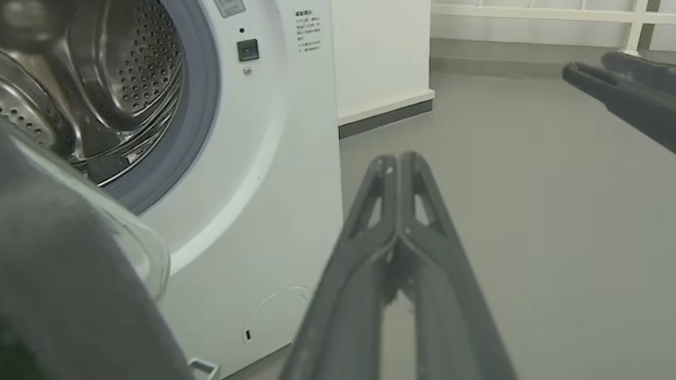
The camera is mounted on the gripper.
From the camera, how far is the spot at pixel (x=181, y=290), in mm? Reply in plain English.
Approximately 587mm.
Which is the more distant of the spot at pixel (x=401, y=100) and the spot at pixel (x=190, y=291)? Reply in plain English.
the spot at pixel (x=401, y=100)
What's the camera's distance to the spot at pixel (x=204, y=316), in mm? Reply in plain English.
Somewhere near 628mm.
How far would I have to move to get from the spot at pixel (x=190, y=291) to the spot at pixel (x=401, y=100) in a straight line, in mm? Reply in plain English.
Around 956mm.
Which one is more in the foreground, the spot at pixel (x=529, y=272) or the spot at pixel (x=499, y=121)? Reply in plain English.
The spot at pixel (x=529, y=272) is nearer.
